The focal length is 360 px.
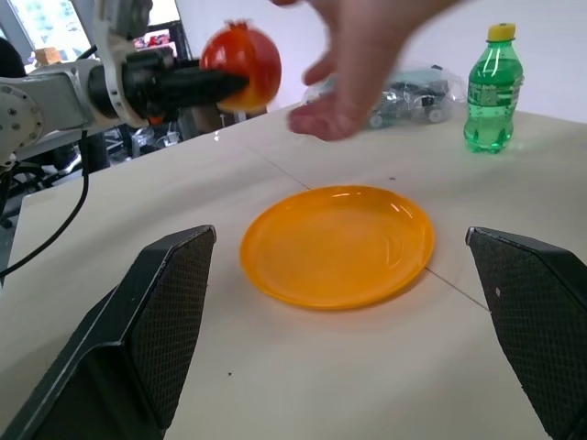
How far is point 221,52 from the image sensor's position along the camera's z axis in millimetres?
300

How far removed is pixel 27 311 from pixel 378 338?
1.231 feet

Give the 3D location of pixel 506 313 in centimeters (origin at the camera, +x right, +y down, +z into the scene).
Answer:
(5.1, 2.2, 8.4)

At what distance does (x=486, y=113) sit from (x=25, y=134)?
540mm

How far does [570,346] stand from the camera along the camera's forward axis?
0.210ft

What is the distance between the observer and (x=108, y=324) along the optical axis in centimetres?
5.9

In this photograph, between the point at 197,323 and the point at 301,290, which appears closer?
the point at 197,323

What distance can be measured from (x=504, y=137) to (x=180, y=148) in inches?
23.65

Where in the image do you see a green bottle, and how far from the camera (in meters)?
(492, 93), 0.481 meters

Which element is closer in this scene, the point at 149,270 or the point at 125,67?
the point at 149,270

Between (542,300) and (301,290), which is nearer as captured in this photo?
(542,300)

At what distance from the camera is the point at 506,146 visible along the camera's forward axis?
0.523 m

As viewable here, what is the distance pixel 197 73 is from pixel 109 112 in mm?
98

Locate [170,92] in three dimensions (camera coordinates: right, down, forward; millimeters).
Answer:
(-100, -108, 303)

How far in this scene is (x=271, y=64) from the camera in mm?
313

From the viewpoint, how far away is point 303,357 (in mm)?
285

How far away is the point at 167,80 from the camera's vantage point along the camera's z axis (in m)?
0.301

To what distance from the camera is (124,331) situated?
0.057 meters
